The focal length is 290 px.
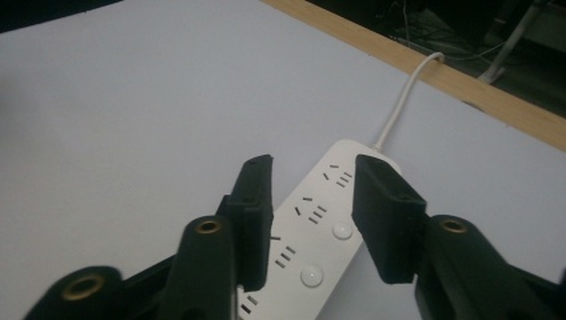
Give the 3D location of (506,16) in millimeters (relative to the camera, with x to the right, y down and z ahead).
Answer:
(1216, -778, 1564)

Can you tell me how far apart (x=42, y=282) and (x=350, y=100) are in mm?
344

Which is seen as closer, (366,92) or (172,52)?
(366,92)

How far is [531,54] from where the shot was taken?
1717mm

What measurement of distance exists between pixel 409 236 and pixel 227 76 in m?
0.352

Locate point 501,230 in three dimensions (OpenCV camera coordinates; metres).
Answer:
(0.195, 0.063, 0.257)

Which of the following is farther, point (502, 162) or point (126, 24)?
point (126, 24)

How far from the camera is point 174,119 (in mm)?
331

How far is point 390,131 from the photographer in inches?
12.97

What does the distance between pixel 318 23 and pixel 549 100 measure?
1618 mm

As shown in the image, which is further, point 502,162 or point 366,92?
point 366,92

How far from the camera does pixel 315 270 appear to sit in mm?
197

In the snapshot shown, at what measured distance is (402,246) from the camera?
7.6cm

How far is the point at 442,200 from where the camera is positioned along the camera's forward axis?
273mm

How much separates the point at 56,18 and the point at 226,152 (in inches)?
17.23

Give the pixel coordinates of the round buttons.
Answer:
(310, 272)

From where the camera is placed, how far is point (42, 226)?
245 mm

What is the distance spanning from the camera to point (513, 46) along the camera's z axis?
136.3cm
